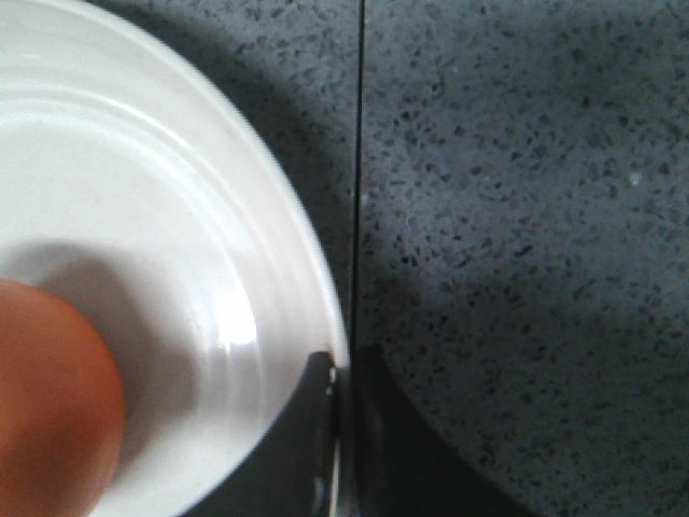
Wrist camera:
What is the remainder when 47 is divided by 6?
It is 5
If you measured straight from pixel (480, 32) to the orange @ (43, 399) with a ruler, what would you get in mm? A rough figure will do.
131
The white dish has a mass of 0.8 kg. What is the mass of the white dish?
The white dish has a mass of 0.8 kg.
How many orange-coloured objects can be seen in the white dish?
Just one
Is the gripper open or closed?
The gripper looks closed, or very nearly so, with its dark tips close together.
From this vantage point, how far off is pixel (584, 408) in mm? A rough figure will do.
133
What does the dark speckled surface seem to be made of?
It seems to be made of stone, or something made to look like stone.
Which one is deeper in the image, pixel (480, 32) or the orange @ (43, 399)?
pixel (480, 32)
